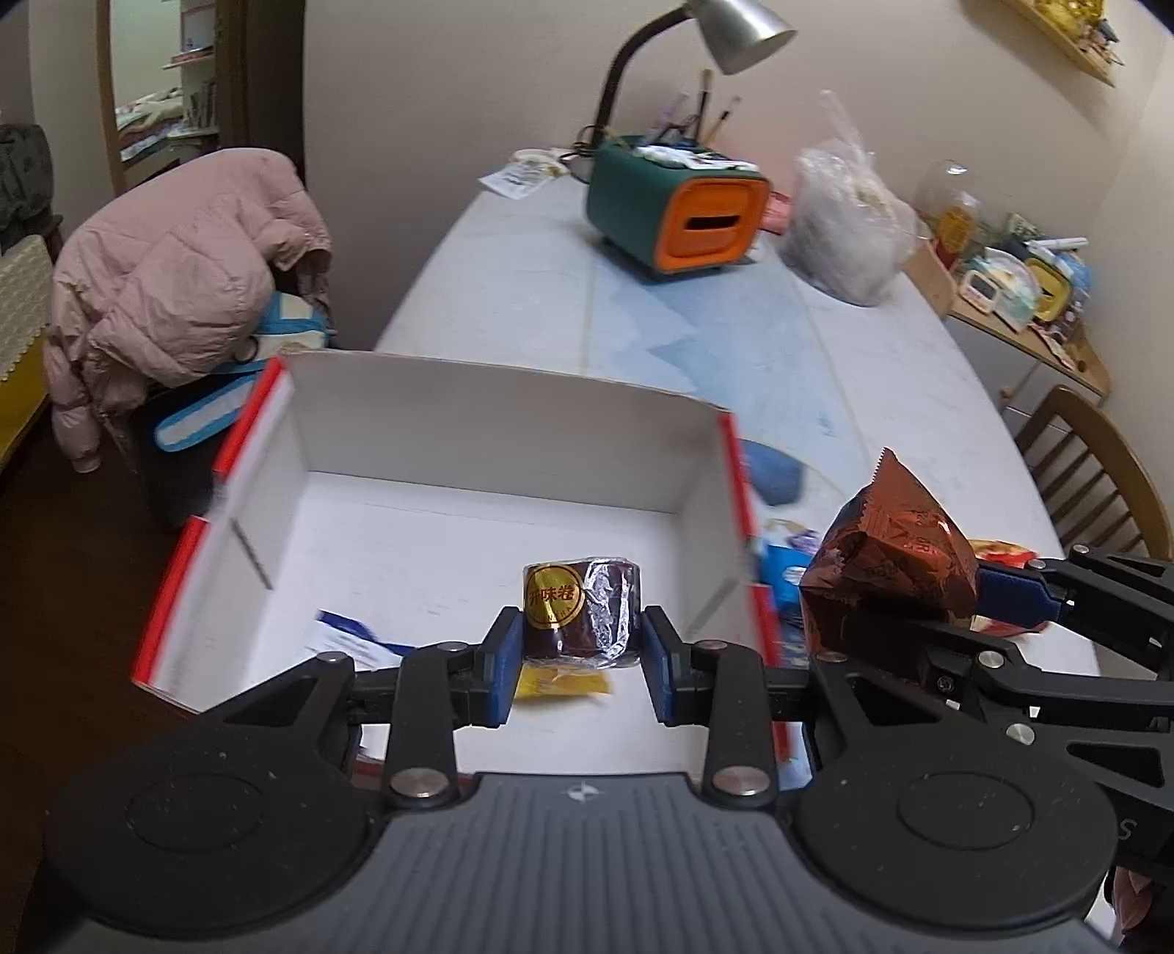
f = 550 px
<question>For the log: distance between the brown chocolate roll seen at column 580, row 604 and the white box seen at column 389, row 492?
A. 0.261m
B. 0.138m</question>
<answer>A</answer>
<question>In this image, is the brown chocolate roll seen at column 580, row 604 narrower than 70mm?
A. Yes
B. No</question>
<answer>A</answer>
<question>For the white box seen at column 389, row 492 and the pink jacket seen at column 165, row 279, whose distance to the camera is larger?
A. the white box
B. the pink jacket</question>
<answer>B</answer>
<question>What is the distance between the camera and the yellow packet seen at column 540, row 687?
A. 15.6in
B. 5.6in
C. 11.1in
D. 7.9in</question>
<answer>C</answer>
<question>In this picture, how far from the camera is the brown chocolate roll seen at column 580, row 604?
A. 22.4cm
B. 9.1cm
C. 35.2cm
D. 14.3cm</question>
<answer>D</answer>
